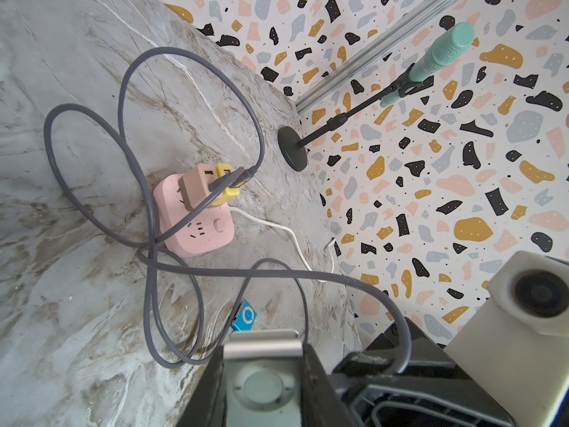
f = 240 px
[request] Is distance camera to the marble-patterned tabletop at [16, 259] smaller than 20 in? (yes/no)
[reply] Yes
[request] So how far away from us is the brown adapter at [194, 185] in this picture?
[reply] Around 26 cm
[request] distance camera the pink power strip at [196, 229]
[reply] Around 28 cm
